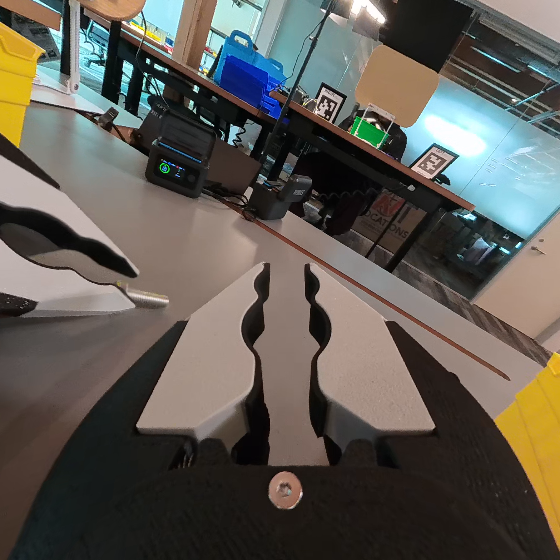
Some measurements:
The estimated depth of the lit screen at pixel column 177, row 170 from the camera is 40.6 centimeters.
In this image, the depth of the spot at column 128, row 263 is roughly 19.1 centimeters.
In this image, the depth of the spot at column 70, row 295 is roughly 14.7 centimeters.
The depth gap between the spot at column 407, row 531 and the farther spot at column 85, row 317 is 14.4 centimeters.
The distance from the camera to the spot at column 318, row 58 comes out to 331.8 centimeters.
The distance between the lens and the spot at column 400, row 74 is 134.4 centimeters.
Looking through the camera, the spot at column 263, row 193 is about 48.4 centimeters away.
